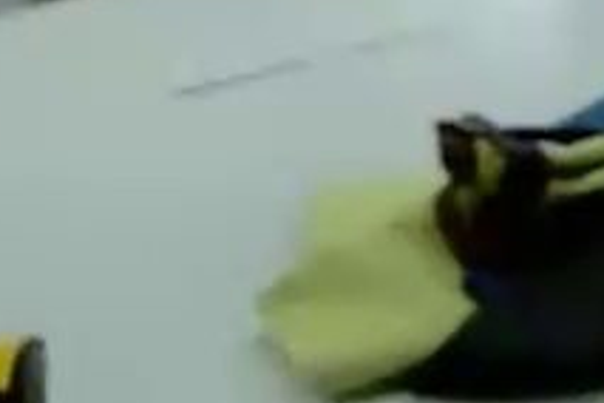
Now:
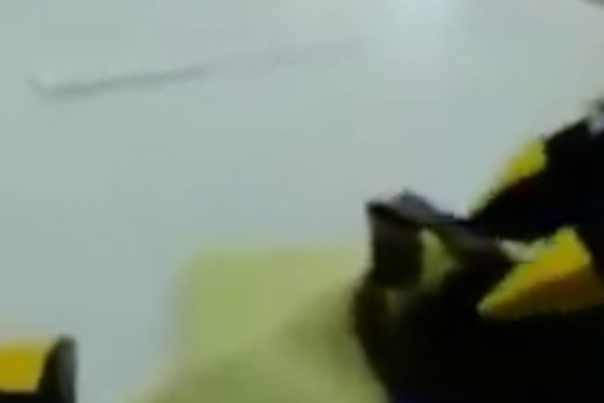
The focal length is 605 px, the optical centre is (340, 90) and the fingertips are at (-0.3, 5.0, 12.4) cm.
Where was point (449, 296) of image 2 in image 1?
[505, 190]
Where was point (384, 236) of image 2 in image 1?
[450, 148]
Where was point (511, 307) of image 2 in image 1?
[558, 193]
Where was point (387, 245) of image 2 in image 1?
[452, 154]
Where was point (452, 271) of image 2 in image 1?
[501, 167]
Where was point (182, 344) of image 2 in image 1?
[302, 244]
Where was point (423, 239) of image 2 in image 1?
[478, 145]
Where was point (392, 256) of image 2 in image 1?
[458, 162]
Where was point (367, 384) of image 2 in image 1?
[445, 257]
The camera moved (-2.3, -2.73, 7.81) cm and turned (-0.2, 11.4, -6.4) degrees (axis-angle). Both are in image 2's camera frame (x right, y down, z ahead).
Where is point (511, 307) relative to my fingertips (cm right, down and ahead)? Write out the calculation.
Same point in image 1: (558, 193)
Lens distortion: too large to triangulate
Depth ≈ 19.5 cm
Right of the camera ≈ 6.0 cm
Down from the camera ≈ 7.6 cm
From the fingertips = (right, down, depth) − fingertips = (6.0, 7.6, 19.5) − (-0.3, 5.0, 12.4) = (6.3, 2.6, 7.1) cm
Would the fingertips close on that exact spot? no
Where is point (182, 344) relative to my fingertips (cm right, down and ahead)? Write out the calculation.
Same point in image 1: (302, 244)
Lens distortion: too large to triangulate
Depth ≈ 21.8 cm
Right of the camera ≈ -6.2 cm
Down from the camera ≈ 10.0 cm
From the fingertips = (right, down, depth) − fingertips = (-6.2, 10.0, 21.8) − (-0.3, 5.0, 12.4) = (-5.9, 5.0, 9.4) cm
Would the fingertips close on that exact spot? no
